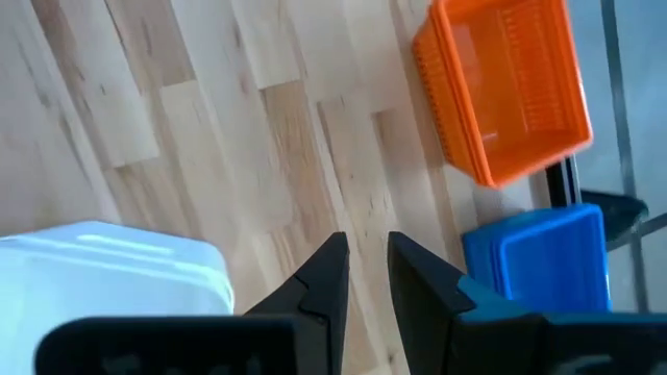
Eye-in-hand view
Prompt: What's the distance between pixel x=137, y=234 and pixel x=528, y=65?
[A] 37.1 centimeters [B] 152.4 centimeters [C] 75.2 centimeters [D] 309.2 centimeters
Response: A

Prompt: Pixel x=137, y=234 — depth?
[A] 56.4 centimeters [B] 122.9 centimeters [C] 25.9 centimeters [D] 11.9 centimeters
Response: C

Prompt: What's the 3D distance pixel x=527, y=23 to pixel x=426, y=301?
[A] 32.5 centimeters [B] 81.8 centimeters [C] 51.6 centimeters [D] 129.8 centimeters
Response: A

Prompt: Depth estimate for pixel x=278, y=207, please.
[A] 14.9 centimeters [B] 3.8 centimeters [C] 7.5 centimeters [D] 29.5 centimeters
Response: D

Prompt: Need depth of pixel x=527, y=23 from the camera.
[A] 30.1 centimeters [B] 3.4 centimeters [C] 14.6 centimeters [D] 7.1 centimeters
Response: A

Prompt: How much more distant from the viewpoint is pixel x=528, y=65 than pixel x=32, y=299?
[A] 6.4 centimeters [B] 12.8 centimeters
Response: A

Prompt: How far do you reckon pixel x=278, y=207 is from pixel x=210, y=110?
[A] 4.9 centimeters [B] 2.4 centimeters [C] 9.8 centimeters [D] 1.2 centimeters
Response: C

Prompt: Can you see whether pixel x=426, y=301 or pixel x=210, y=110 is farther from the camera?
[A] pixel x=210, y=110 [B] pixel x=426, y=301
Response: A

